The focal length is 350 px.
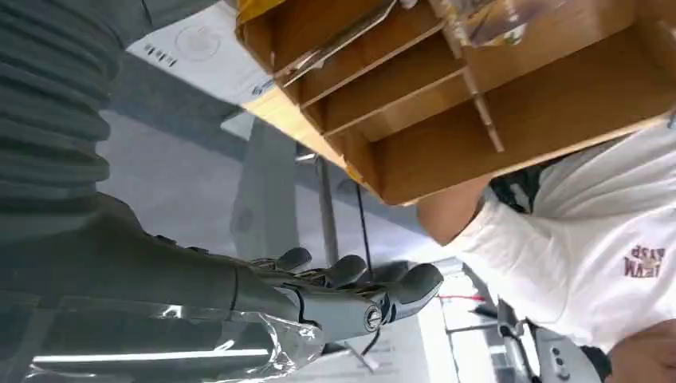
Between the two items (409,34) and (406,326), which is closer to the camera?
(409,34)

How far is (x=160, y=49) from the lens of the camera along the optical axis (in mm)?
240

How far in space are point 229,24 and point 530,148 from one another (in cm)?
22.0

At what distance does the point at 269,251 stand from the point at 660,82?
1206 millimetres

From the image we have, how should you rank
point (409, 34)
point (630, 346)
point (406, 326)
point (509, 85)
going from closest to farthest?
point (409, 34)
point (509, 85)
point (630, 346)
point (406, 326)

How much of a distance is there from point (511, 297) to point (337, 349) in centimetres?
84.9

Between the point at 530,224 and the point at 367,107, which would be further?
the point at 530,224

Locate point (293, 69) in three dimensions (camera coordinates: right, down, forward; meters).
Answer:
(-0.027, -0.075, 0.208)

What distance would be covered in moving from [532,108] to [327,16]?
15.2 centimetres

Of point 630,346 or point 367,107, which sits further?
point 630,346

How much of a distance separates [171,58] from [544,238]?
65.2cm

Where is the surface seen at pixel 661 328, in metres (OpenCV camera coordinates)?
(0.573, 0.239, 0.608)

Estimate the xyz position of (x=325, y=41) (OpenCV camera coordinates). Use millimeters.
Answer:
(-7, -85, 192)

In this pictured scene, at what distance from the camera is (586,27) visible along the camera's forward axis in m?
0.217

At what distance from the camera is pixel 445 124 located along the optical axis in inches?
10.59

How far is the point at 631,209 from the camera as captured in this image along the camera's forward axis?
0.625m

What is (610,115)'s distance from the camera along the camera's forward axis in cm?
20.8

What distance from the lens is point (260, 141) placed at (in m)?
1.494

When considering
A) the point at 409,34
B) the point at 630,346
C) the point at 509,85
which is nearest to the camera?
the point at 409,34

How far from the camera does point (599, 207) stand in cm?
65.1

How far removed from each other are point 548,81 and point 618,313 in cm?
61.1

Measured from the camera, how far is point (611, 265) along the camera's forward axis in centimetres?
61.3

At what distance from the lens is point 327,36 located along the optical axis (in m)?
0.190
